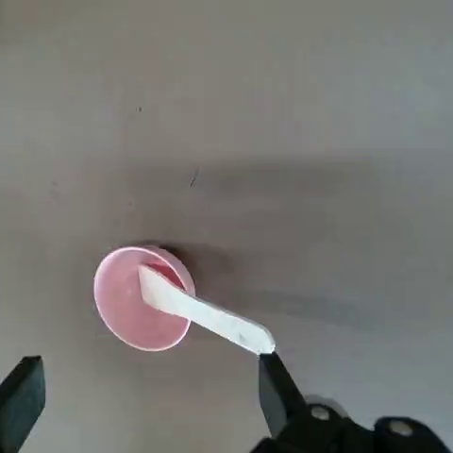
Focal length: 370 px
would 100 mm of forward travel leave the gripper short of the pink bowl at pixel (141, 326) yes
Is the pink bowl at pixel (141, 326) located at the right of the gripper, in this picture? no
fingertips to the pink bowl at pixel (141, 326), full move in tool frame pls 32 mm to the left / 92 mm down / 266 mm forward
